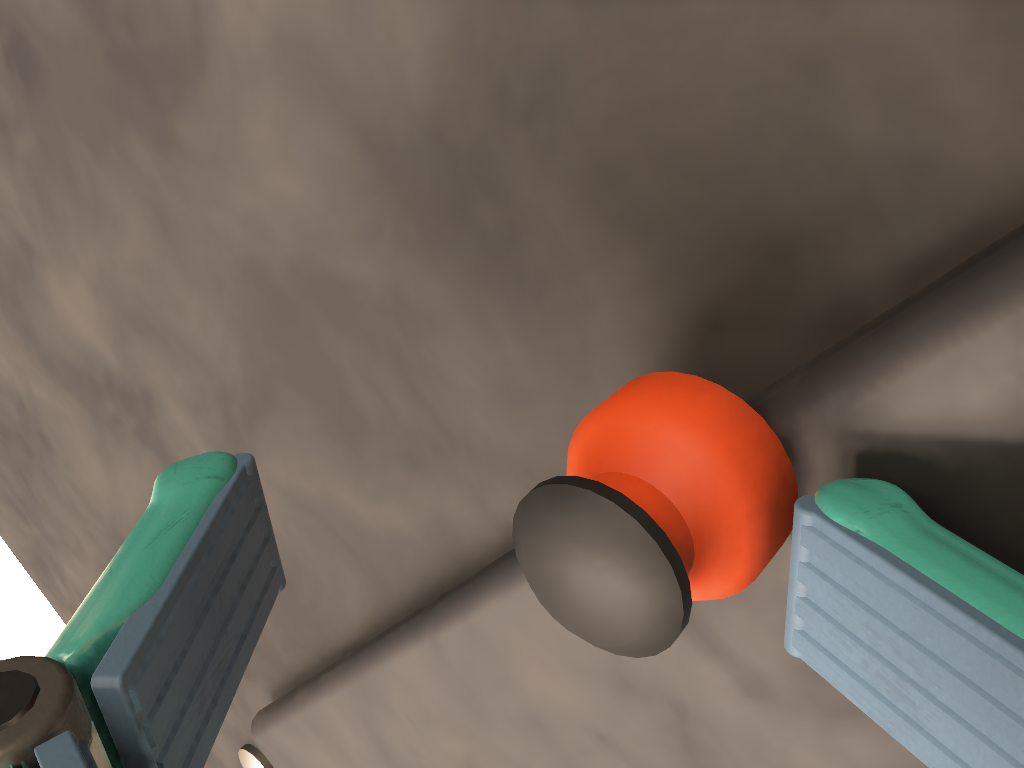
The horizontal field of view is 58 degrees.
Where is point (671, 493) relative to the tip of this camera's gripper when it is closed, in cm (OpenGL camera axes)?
(1.2, 0.5, 1.7)

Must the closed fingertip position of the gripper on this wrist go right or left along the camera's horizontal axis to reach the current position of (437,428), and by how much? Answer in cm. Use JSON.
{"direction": "left", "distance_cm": 2.4}

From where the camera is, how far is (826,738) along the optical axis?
0.142m

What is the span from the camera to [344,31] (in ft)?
0.524

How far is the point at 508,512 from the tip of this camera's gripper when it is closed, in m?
0.057

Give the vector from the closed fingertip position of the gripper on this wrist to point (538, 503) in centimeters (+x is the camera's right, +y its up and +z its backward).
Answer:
(-0.5, 0.4, 1.8)

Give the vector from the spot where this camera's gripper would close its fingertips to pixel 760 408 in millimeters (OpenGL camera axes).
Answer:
(25, 16, 8)

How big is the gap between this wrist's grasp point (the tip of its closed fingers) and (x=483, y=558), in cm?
7.3

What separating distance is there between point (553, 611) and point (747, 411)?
3.7 centimetres

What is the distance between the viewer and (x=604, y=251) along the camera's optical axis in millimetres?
145

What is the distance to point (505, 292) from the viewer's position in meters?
0.163

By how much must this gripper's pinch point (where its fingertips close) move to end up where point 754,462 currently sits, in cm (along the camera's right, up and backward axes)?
(2.2, 0.9, 1.6)

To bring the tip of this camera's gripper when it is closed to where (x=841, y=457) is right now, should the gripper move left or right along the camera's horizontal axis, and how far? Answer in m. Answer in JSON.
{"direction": "right", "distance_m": 0.033}

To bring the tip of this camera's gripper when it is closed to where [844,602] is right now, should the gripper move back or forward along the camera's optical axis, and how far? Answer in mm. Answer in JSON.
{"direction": "back", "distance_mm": 25}

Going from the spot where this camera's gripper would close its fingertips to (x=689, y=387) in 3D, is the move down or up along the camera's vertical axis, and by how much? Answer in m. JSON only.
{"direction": "up", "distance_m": 0.019}

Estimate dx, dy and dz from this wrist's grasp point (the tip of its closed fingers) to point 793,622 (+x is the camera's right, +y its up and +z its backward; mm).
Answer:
(28, -12, 14)

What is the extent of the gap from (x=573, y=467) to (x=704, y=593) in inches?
0.97

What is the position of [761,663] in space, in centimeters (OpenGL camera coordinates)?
(3.9, -4.3, -14.4)

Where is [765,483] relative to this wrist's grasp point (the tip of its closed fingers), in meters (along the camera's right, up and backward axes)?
(0.024, 0.006, 0.016)

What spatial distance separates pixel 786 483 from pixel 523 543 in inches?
1.40
